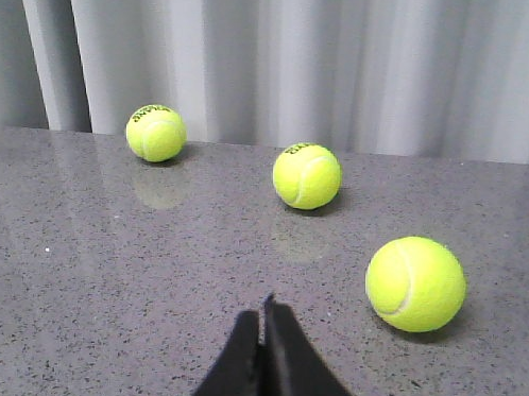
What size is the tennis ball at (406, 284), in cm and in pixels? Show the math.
Real size ≈ 6.6 cm
Opposite edges: (365, 284), (465, 284)
Size in pixels = 465 - 365 = 100 px
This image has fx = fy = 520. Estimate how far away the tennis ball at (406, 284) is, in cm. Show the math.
Depth = focal length · real size / size in pixels = 520 · 6.6 / 100 = 34.3 cm
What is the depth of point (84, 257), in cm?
45.5
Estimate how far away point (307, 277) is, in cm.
42.8
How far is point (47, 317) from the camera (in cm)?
38.7
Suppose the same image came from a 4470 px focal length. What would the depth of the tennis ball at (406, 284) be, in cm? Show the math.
Depth = focal length · real size / size in pixels = 4470 · 6.6 / 100 = 295.0 cm
